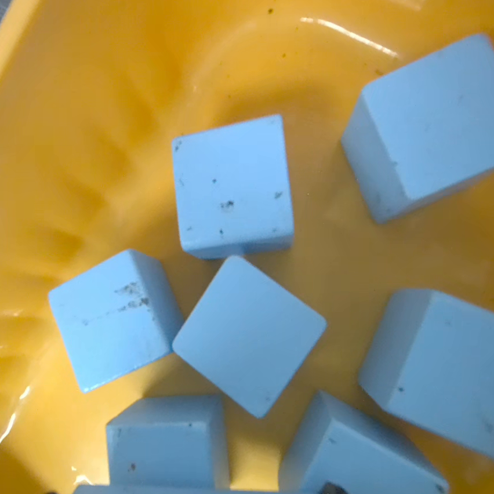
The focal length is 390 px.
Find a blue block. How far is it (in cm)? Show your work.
Location: (250, 333)
Opposite edges: (199, 300), (295, 371)
Apparent size = √((295 - 199)² + (371 - 300)²) = 119 px
Actual size ≈ 3.0 cm
Depth = focal length × actual size / apparent size = 390 × 3.0 / 119 = 9.8 cm
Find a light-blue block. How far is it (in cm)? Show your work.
Location: (439, 125)
Opposite edges: (403, 66), (459, 189)
Apparent size = √((459 - 403)² + (189 - 66)²) = 135 px
Actual size ≈ 3.1 cm
Depth = focal length × actual size / apparent size = 390 × 3.1 / 135 = 9.0 cm
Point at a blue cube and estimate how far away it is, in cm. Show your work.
Location: (115, 309)
Opposite edges: (93, 267), (139, 367)
Apparent size = √((139 - 93)² + (367 - 267)²) = 110 px
Actual size ≈ 2.9 cm
Depth = focal length × actual size / apparent size = 390 × 2.9 / 110 = 10.3 cm
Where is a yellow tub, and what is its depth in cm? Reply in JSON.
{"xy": [153, 40], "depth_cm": 11.2}
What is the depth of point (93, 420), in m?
0.142
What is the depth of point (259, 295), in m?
0.100
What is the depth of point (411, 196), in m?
0.094
